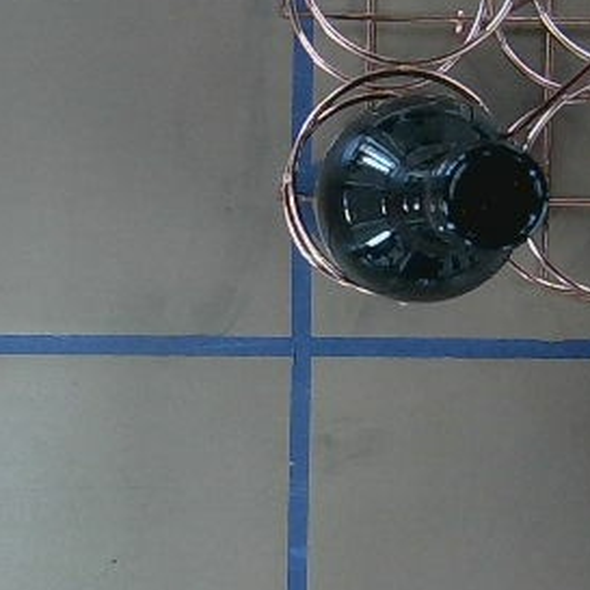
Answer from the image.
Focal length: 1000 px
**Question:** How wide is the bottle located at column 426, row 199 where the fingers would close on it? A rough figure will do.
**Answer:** 7 cm

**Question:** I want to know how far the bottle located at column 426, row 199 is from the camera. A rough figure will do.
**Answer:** 26 cm

